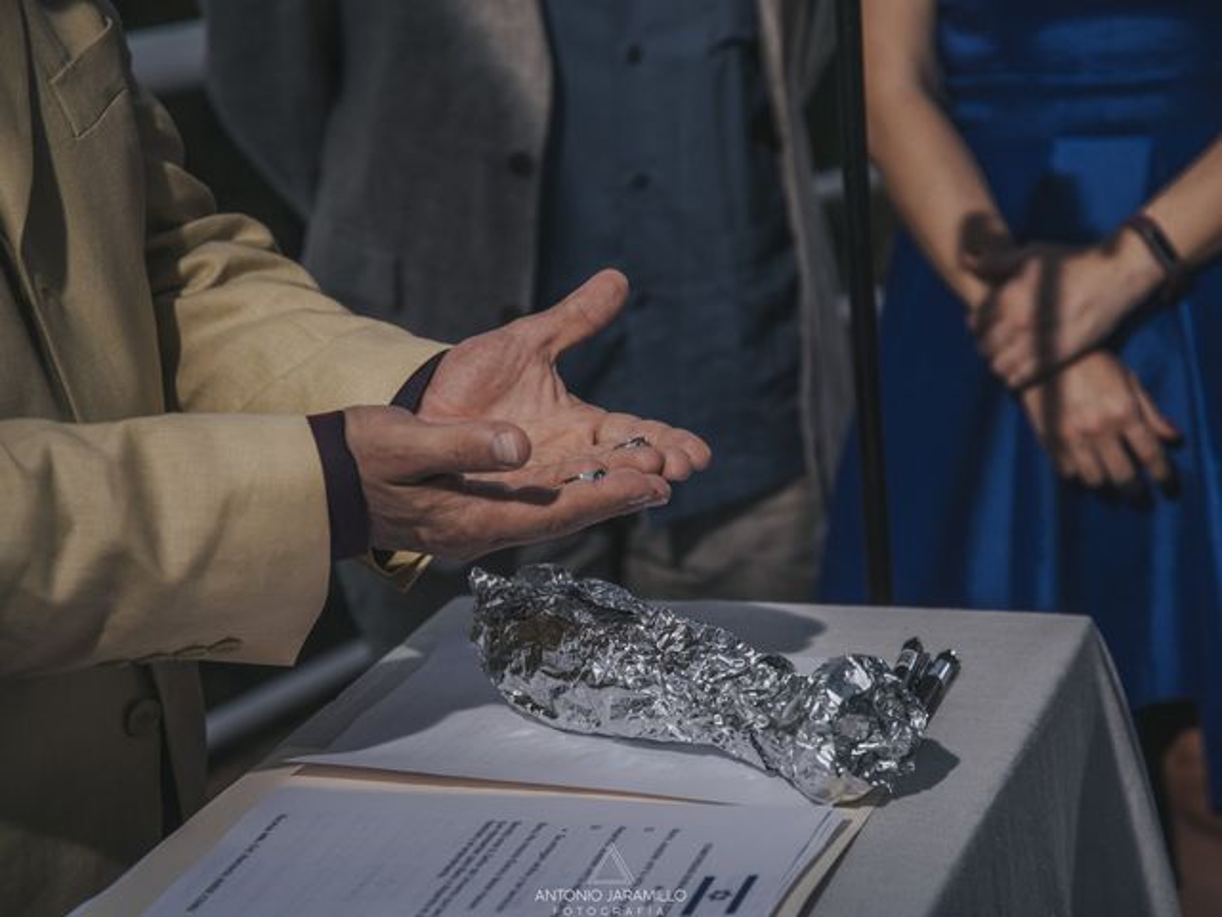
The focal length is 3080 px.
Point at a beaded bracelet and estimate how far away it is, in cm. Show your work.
Position in the image: (1161, 253)
Opposite edges: (1138, 211), (1180, 291)
Apparent size = sqrt((1180 - 1138)^2 + (291 - 211)^2) = 90 px
Actual size: about 6.2 cm
Distance from the camera = focal length * actual size / apparent size = 3080 * 6.2 / 90 = 212.2 cm
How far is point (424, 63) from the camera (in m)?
2.423
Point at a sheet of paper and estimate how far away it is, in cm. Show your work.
Position in the image: (524, 746)
Opposite edges: (359, 715), (810, 803)
Apparent size = sqrt((810 - 359)^2 + (803 - 715)^2) = 460 px
Actual size: about 23.4 cm
Distance from the camera = focal length * actual size / apparent size = 3080 * 23.4 / 460 = 156.7 cm
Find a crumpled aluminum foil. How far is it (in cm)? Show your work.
Position in the image: (688, 684)
Opposite edges: (478, 619), (913, 749)
Apparent size = sqrt((913 - 478)^2 + (749 - 619)^2) = 454 px
Actual size: about 22.8 cm
Distance from the camera = focal length * actual size / apparent size = 3080 * 22.8 / 454 = 154.7 cm
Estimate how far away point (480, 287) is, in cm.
243.8
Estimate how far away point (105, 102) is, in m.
1.648
